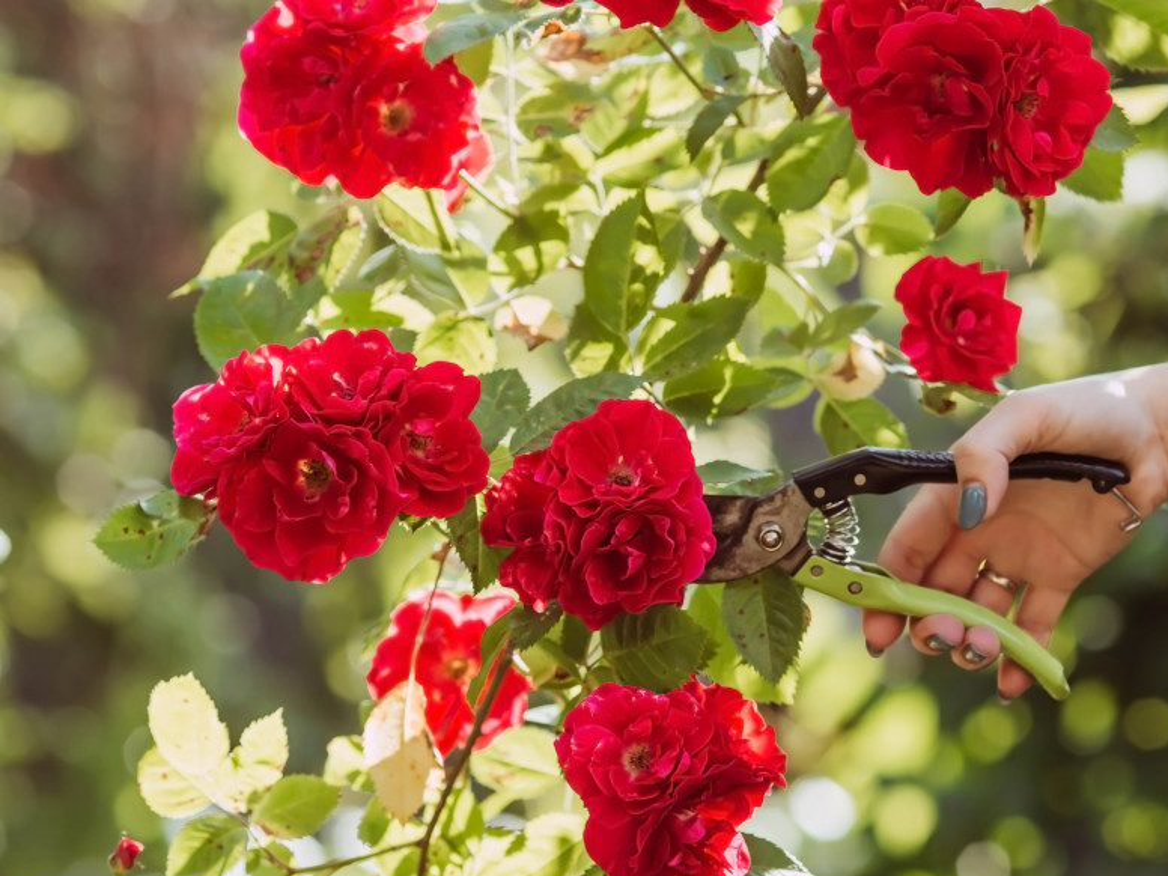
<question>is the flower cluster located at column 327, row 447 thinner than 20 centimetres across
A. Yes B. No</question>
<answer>A</answer>
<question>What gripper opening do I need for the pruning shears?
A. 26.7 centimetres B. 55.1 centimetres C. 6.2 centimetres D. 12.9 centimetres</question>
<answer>C</answer>
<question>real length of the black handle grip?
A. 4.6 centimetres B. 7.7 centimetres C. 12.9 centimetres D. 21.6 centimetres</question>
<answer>C</answer>
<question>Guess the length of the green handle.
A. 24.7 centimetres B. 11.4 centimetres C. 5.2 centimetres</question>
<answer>B</answer>
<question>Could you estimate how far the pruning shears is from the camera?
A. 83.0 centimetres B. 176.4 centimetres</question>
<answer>A</answer>
